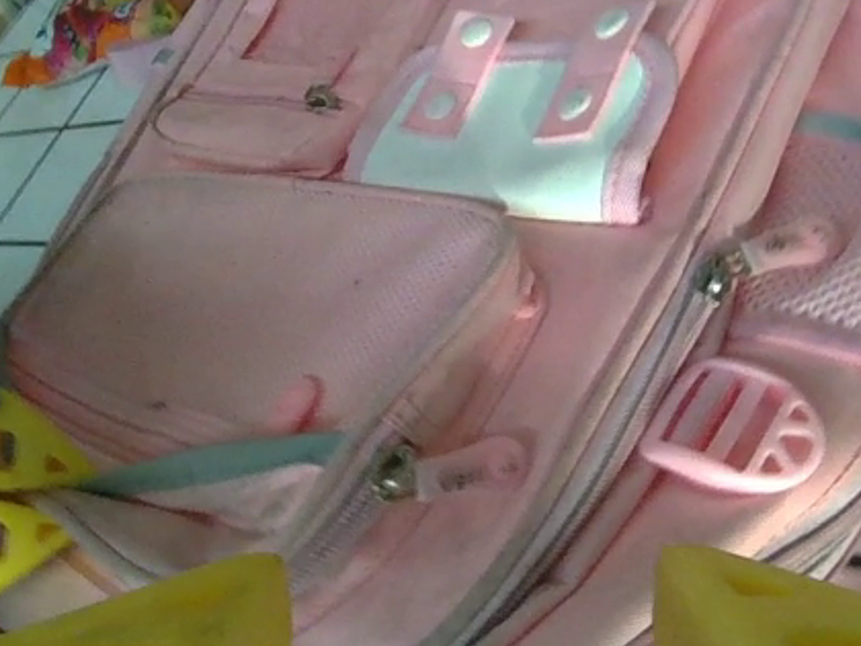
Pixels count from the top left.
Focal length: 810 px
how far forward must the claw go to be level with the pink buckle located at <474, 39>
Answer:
About 242 mm.
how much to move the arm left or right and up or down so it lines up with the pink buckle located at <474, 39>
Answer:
7 mm to the right; 23 mm up.
